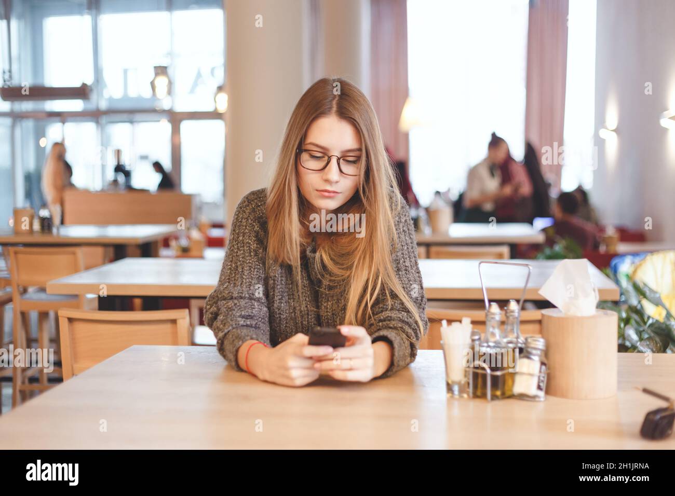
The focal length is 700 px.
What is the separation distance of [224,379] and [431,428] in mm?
411

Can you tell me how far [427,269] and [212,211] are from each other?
339 inches

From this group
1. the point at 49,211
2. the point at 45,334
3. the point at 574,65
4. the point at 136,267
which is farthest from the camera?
the point at 574,65

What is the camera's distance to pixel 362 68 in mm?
7922

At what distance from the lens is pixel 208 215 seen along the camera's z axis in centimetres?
1108

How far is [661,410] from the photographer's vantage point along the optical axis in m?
0.95

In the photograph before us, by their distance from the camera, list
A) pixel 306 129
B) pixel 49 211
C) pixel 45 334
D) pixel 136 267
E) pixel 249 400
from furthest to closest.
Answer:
pixel 49 211, pixel 45 334, pixel 136 267, pixel 306 129, pixel 249 400

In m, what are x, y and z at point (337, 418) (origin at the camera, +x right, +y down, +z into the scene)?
(0.00, 0.25, 1.01)

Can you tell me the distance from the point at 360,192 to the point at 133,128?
10.2 meters

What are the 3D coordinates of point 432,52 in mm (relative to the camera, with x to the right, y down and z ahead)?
(1486, -3058, 10859)

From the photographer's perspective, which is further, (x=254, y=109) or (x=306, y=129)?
(x=254, y=109)

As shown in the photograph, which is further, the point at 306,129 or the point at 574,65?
the point at 574,65

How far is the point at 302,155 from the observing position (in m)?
1.41

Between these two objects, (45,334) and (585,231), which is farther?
(585,231)

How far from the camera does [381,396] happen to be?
3.67 ft

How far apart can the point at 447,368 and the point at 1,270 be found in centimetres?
463

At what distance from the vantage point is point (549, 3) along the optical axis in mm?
10398

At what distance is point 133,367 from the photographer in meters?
1.29

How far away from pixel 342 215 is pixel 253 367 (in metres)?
0.43

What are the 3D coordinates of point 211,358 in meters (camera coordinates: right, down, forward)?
(-0.25, 0.22, 1.37)

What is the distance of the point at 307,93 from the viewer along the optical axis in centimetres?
144

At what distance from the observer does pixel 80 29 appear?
11016 millimetres

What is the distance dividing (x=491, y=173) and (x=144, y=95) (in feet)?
22.9
